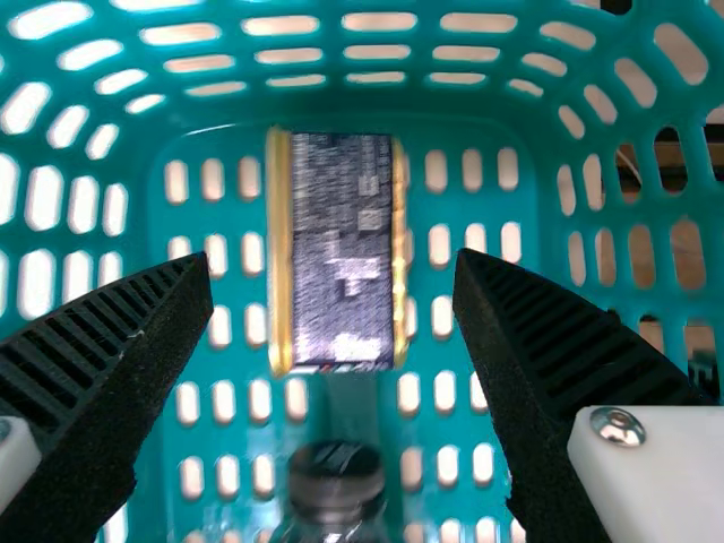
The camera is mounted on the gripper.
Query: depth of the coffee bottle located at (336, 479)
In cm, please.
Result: 20.1 cm
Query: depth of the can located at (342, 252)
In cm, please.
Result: 17.4 cm
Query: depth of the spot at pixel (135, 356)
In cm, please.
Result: 9.2 cm
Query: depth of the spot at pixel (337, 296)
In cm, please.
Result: 17.5 cm
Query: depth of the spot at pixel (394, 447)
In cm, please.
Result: 22.9 cm
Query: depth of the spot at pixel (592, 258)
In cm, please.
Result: 19.4 cm
